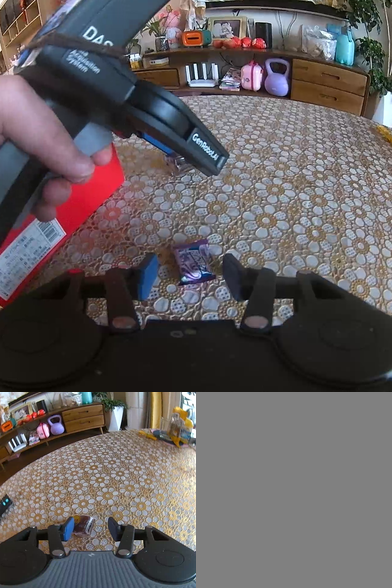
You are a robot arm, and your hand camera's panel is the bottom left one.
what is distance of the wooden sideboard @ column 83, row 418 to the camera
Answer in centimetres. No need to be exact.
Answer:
That's 116 centimetres.
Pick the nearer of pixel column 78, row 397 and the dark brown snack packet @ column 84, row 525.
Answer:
It's the dark brown snack packet @ column 84, row 525.
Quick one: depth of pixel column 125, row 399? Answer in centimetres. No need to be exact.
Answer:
About 121 centimetres.
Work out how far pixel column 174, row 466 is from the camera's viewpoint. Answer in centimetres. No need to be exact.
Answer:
Depth: 26 centimetres.
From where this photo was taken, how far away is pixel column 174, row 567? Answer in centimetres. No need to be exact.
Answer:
Maybe 4 centimetres.
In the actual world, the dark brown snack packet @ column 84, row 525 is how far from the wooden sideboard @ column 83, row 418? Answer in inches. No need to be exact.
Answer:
Approximately 54 inches.
